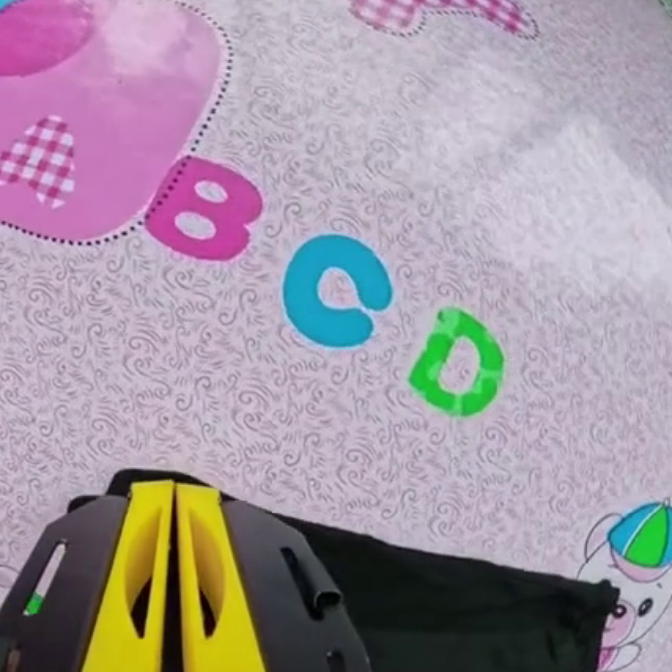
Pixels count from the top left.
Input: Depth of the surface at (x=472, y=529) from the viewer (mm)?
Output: 232 mm
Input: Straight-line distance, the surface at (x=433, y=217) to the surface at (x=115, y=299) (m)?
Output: 0.161 m
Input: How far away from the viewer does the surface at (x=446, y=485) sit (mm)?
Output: 228 mm
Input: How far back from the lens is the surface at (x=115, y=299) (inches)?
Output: 7.8 in
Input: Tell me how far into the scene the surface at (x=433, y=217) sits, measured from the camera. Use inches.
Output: 9.0 in
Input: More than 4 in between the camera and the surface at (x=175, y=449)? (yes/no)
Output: yes
